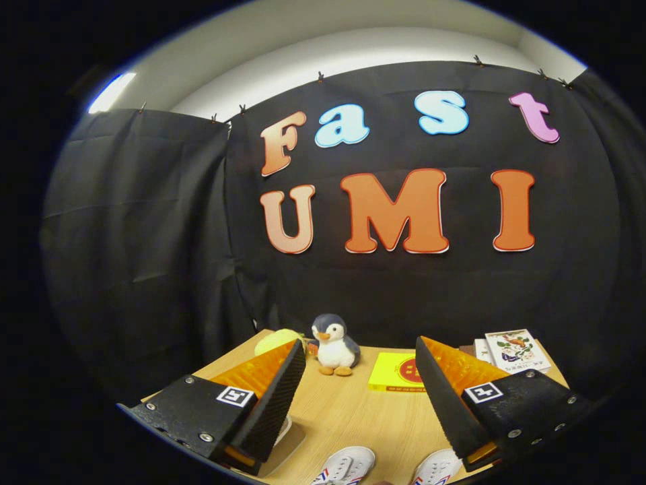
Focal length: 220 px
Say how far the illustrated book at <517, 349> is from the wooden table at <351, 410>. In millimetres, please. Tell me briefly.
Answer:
Close to 461 mm.
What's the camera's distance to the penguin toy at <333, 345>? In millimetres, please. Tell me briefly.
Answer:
570 mm or so.
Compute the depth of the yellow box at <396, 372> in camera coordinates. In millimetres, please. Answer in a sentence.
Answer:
The depth is 461 mm.
